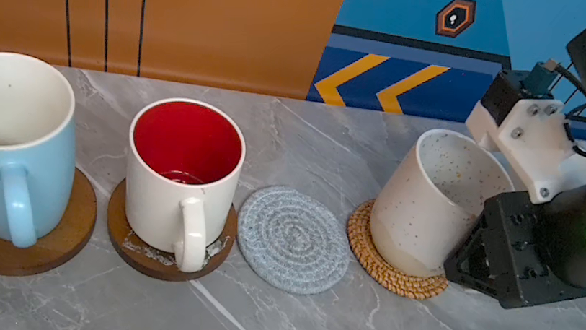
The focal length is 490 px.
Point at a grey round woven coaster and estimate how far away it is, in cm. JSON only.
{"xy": [293, 239], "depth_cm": 43.3}
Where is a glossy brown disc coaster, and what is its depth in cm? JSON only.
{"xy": [148, 261], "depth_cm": 37.7}
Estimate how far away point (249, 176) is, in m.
0.474
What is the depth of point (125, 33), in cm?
51.1
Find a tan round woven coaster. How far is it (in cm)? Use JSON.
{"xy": [387, 272], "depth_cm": 43.8}
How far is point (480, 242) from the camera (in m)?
0.363
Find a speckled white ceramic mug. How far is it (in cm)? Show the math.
Position in the image: (423, 205)
Endpoints: (395, 172), (468, 232)
Size in the image = √((468 − 395)² + (232 − 172)²) = 94 px
True size ≈ 7.2 cm
Depth = focal length × true size ÷ size in the image = 490 × 7.2 ÷ 94 = 37.5 cm
